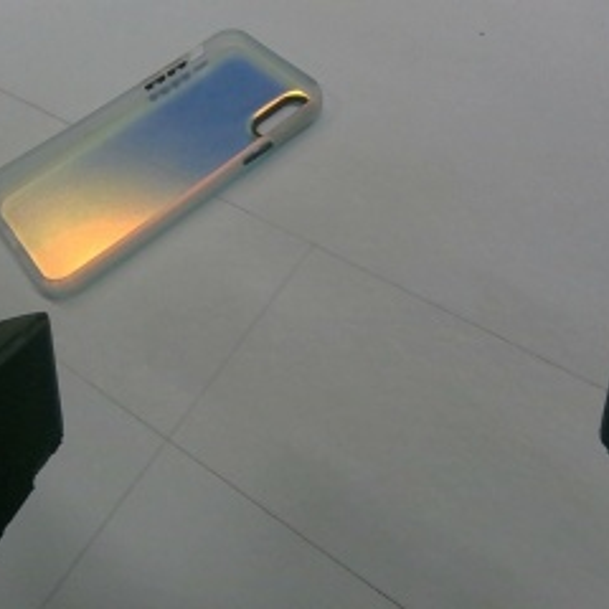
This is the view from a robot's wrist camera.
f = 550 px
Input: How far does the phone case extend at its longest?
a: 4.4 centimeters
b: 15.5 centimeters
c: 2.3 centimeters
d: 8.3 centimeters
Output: b
